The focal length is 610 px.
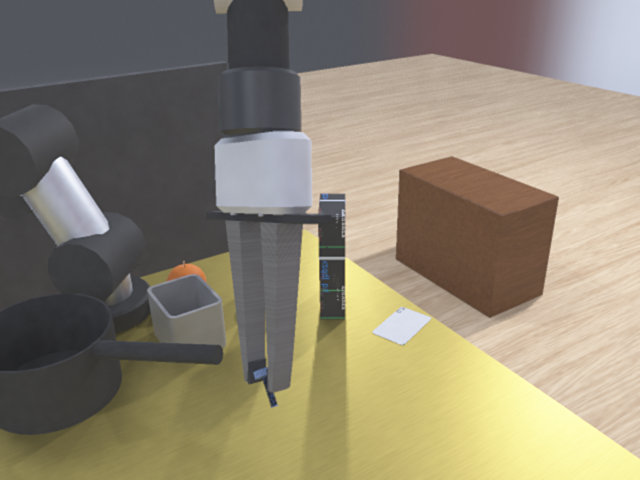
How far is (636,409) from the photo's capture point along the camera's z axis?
1740 millimetres

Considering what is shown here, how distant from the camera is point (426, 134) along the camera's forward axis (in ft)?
13.552

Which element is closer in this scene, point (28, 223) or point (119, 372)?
point (119, 372)

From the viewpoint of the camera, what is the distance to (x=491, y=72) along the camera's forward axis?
5.883 meters

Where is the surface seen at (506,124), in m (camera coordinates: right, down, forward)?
(1.312, -0.813, 4.306)

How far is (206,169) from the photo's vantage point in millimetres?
1439

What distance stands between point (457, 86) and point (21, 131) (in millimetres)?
5001

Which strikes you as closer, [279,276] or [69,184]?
[279,276]

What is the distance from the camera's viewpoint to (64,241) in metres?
0.871

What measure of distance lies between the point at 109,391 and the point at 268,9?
1.832 ft

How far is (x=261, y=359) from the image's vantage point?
45.3cm

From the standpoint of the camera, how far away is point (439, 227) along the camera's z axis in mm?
2263

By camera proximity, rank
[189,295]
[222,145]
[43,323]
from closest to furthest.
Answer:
[222,145], [43,323], [189,295]

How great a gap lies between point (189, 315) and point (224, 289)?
199mm

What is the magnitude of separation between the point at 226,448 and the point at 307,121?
3.926 metres

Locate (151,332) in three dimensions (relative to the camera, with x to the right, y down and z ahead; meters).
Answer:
(-0.252, 0.138, 0.916)

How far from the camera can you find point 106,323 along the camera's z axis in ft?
2.705
